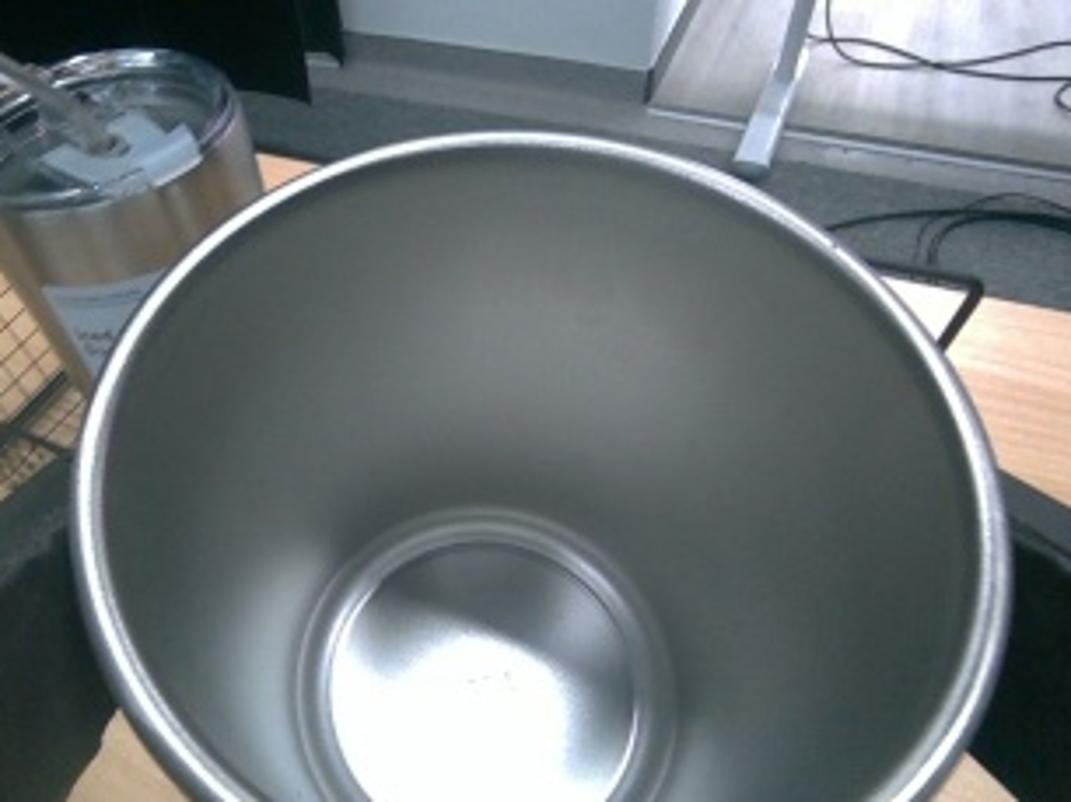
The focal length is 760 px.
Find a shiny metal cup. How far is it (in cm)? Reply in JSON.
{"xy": [540, 541], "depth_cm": 11.3}
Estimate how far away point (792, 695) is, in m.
0.081
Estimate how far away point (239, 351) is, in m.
0.083
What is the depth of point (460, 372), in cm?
9.9
